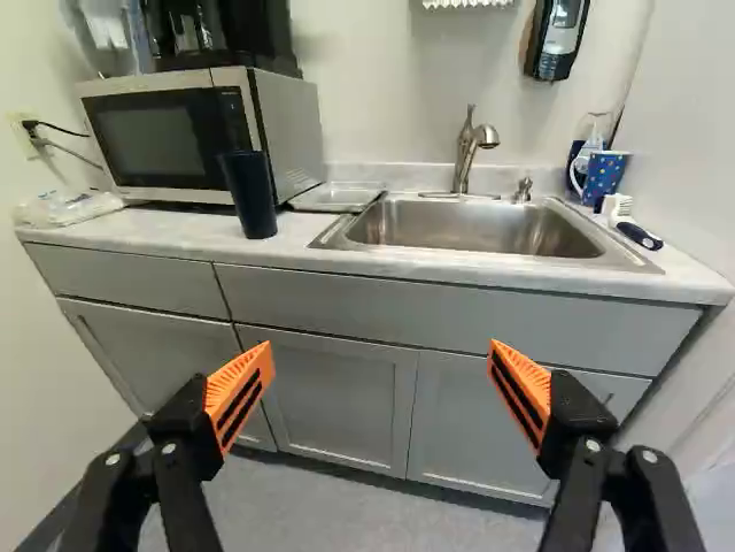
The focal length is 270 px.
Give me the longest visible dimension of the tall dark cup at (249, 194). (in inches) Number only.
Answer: 6.7
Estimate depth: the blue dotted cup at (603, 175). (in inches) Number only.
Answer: 28.5
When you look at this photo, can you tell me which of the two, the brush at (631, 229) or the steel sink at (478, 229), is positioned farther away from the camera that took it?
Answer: steel sink
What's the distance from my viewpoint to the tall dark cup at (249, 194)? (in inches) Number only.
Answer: 21.5
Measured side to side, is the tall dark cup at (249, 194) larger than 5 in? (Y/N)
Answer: N
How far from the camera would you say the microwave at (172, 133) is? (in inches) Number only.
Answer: 25.9
